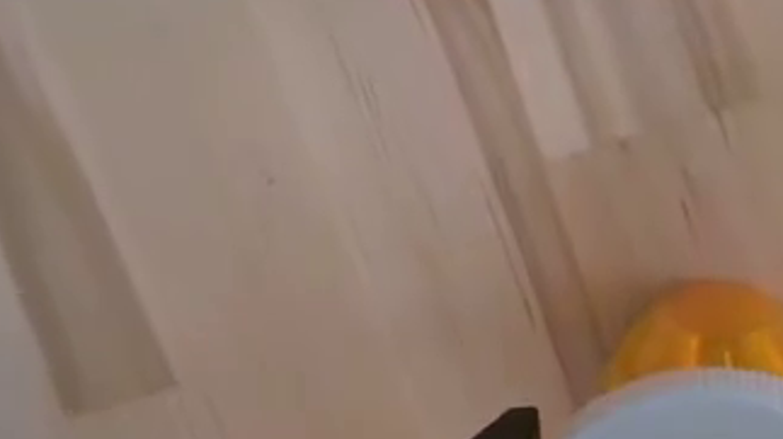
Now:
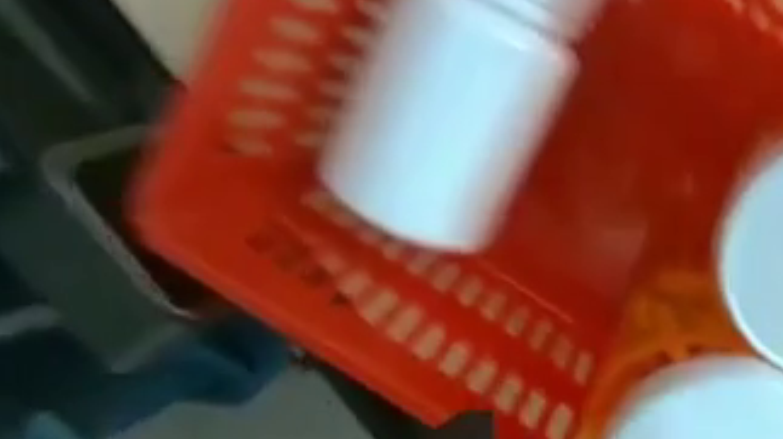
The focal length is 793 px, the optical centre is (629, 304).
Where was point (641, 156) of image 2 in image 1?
out of view
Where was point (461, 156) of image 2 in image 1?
out of view
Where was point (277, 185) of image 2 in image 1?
out of view
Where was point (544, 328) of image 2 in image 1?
out of view
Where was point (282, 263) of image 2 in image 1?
out of view
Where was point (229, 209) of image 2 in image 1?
out of view
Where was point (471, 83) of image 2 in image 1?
out of view
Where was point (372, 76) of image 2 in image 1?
out of view
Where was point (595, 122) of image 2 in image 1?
out of view
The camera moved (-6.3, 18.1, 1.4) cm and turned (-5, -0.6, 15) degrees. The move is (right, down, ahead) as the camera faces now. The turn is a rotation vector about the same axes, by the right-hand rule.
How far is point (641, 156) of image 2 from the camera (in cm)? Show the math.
In image 1: out of view, so can't triangulate
Depth by eye: about 19.9 cm
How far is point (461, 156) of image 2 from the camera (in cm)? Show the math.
In image 1: out of view, so can't triangulate
Depth by eye: about 16.2 cm
